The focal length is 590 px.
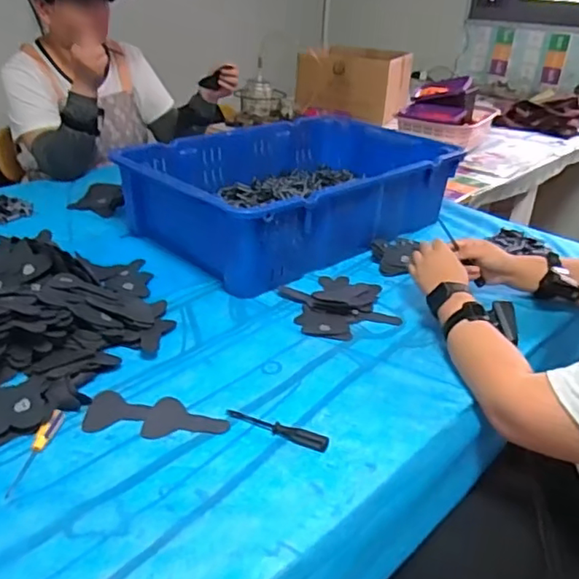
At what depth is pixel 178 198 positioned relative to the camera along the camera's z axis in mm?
1051

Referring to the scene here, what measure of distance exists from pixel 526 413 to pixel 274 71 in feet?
6.033

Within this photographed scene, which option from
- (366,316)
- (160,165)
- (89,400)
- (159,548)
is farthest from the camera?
(160,165)

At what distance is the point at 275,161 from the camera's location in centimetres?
148.7

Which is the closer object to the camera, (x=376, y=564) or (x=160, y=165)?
(x=376, y=564)

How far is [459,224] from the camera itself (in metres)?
1.312

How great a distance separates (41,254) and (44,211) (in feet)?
1.319

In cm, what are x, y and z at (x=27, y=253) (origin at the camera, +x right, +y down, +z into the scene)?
(-46.2, -6.4, 103.2)

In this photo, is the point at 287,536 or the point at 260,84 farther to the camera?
the point at 260,84

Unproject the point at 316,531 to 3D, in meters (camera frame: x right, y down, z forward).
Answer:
(0.026, 0.240, 0.580)

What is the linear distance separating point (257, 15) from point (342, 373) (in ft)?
5.769

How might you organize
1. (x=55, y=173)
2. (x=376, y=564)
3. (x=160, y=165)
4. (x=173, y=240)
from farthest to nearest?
(x=55, y=173), (x=160, y=165), (x=173, y=240), (x=376, y=564)

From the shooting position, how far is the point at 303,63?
89.14 inches

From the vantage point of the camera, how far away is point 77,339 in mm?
844

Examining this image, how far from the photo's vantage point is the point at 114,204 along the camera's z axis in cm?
136.5

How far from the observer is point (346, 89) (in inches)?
89.30

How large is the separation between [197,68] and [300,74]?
1.371 feet

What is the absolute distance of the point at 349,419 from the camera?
0.728 m

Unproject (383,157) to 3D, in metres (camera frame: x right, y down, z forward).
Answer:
(0.239, -0.335, 1.490)

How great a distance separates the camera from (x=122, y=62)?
1.775 m

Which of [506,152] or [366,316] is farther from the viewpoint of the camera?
[506,152]

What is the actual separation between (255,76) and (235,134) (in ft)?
2.926

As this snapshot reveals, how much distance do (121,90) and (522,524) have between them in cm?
159.3
